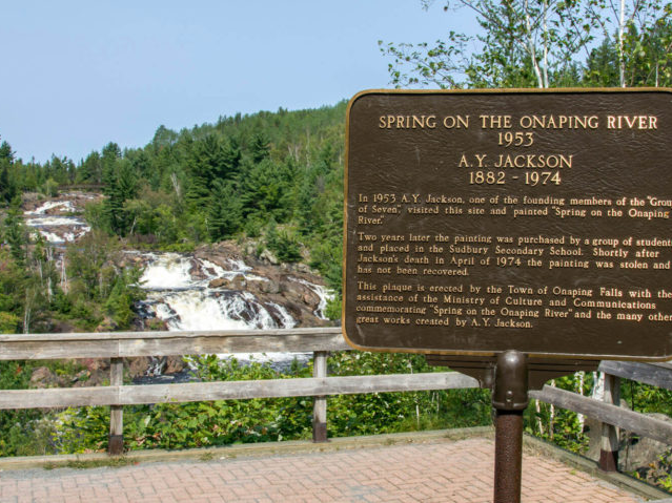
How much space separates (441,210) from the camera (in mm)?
3896

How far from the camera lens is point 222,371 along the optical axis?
761 cm

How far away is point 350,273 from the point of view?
397 cm

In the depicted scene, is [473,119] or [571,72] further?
[571,72]

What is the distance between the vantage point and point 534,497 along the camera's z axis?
18.4 feet

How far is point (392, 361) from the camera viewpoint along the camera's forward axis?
337 inches

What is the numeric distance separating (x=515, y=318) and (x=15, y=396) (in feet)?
14.7

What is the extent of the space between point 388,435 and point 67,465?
3.02m

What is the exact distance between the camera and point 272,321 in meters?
44.6

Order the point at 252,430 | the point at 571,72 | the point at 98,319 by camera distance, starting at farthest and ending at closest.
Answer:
the point at 98,319 → the point at 571,72 → the point at 252,430

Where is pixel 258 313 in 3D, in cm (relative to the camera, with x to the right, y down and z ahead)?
(-495, 395, 4523)

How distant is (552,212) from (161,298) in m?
49.0

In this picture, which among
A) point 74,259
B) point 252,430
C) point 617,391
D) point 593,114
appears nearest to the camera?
point 593,114

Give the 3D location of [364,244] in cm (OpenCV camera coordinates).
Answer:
(16, -4, 397)

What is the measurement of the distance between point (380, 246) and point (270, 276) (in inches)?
2066

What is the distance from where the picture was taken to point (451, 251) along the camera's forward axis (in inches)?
153

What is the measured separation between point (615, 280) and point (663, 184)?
55 centimetres

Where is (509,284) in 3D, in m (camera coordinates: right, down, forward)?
(0.94, 0.18, 3.82)

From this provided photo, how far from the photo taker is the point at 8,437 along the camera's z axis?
8.12 metres

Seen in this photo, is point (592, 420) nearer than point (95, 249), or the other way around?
point (592, 420)

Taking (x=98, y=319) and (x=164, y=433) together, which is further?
(x=98, y=319)

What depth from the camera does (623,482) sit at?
19.0 ft

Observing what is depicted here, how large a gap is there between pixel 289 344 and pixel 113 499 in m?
2.10
